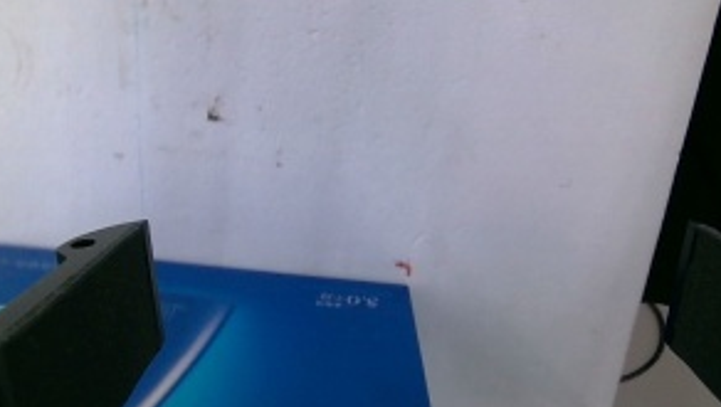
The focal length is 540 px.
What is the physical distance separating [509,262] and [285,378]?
0.528ft

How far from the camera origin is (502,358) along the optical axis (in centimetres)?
33.2

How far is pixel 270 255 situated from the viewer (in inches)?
12.36

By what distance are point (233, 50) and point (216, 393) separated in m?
0.174

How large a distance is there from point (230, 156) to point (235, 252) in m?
0.057

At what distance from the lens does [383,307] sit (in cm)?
28.5

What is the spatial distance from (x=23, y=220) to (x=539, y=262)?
0.303 meters

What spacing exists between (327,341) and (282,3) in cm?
17.1

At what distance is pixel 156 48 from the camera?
284 mm

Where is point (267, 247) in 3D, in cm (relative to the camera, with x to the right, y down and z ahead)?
(-5.4, 2.6, 31.3)

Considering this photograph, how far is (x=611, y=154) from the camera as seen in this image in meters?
0.300

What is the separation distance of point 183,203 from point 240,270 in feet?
0.164

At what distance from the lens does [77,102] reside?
292 mm

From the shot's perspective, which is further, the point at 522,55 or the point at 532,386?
the point at 532,386

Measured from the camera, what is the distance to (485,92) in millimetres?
291

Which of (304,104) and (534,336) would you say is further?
(534,336)

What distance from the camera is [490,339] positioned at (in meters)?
0.329

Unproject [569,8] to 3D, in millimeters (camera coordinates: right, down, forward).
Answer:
(108, -101, 281)

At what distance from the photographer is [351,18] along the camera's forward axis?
0.922 feet

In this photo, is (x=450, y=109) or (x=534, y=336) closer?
(x=450, y=109)

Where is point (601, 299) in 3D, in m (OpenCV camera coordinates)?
(0.147, 0.059, 0.323)
